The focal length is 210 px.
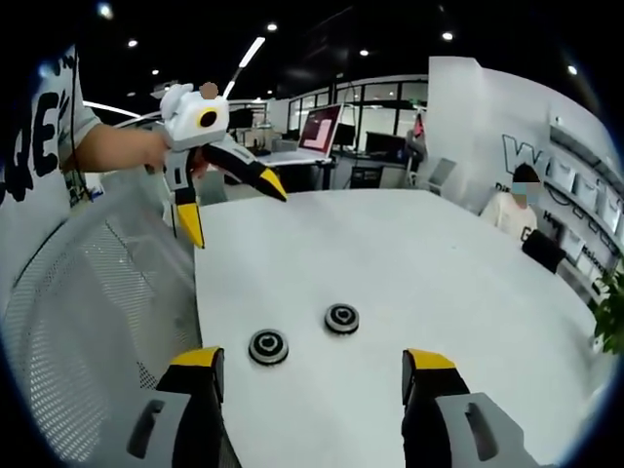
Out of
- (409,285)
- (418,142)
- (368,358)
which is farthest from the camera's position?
(418,142)

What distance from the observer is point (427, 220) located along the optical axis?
62.2 cm

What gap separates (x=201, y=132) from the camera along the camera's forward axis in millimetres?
183

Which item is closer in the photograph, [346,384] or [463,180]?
[346,384]

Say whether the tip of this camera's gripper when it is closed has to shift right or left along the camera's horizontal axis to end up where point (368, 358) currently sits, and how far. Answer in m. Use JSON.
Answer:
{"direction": "right", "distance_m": 0.059}

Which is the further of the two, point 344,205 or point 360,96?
point 360,96

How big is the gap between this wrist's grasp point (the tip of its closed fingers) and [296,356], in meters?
0.102

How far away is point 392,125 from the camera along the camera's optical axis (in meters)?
3.064

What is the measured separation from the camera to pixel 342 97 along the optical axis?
365.0 centimetres

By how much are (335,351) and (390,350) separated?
0.068m

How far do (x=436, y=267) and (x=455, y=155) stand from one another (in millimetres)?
2220

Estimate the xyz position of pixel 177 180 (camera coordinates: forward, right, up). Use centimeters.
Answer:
(19.8, -16.2, 8.2)

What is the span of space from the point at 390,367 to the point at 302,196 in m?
0.592

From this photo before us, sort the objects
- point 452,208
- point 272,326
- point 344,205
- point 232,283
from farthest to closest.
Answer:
point 452,208, point 344,205, point 232,283, point 272,326

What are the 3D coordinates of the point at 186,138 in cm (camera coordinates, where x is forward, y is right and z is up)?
(17.5, -14.2, 12.4)

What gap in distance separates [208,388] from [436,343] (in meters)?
0.274

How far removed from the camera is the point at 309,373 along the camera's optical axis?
189 millimetres

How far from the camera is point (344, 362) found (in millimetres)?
204

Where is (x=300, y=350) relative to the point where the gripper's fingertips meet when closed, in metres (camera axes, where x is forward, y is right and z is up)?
(0.089, -0.018, -0.053)

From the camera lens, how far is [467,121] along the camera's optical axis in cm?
149.3

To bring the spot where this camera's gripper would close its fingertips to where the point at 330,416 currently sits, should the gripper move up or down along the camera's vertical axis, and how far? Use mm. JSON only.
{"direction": "down", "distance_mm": 98}

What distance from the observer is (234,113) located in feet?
9.022

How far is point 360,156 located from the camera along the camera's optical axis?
209.1cm

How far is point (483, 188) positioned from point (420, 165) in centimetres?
83.7

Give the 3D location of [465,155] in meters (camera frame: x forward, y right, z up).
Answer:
(1.669, 1.701, 1.049)

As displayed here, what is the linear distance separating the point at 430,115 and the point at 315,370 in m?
2.780

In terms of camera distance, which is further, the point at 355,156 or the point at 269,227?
the point at 355,156
